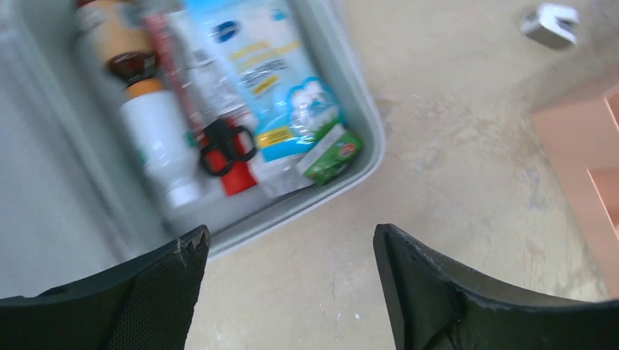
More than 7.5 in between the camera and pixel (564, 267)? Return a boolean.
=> True
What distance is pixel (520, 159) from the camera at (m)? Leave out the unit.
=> 0.39
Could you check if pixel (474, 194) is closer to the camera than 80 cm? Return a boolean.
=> True
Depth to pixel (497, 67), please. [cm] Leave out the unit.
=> 39
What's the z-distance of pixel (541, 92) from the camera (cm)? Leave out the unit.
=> 40
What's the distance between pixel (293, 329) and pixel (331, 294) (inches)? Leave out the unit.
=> 2
